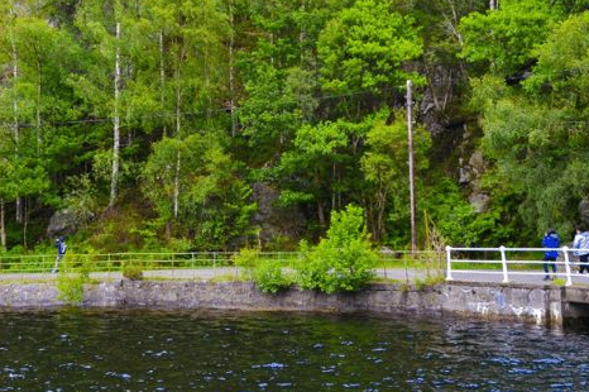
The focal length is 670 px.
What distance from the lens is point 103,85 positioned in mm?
41352

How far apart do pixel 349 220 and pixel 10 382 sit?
41.8 ft

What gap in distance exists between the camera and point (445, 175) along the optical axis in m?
38.1

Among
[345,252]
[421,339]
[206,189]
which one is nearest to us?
[421,339]

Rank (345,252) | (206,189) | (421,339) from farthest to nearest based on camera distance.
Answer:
(206,189) > (345,252) > (421,339)

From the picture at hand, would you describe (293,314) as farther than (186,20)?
No

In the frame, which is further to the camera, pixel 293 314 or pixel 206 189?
pixel 206 189

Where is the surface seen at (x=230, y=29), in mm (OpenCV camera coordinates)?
(-3794, -9960, 40160)

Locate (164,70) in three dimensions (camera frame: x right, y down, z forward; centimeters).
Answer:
(-784, -766, 4104)

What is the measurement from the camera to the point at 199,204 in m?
37.1

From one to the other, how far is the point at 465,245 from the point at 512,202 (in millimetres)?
3439

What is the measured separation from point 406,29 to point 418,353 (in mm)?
25672

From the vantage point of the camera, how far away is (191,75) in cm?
4010

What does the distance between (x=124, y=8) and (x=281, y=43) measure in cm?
1017

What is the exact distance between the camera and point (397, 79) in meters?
37.4

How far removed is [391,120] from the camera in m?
39.9

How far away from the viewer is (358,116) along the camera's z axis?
37931mm

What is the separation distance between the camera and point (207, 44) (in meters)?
39.2

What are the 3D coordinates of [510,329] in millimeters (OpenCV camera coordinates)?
(6220, 3845, 18995)

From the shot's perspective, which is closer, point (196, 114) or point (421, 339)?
point (421, 339)

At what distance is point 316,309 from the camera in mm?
24682

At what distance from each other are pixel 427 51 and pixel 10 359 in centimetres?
3065

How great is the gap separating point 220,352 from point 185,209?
20.5m
